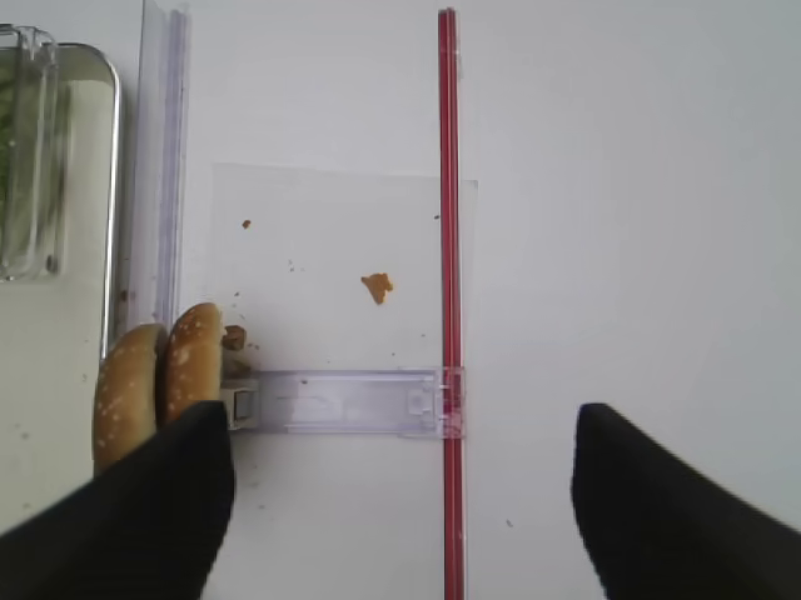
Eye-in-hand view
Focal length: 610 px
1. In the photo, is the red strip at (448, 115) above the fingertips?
yes
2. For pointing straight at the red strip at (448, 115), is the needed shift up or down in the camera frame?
up
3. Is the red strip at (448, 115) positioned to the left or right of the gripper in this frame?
right
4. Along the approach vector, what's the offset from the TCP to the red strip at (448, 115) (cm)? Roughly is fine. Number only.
27
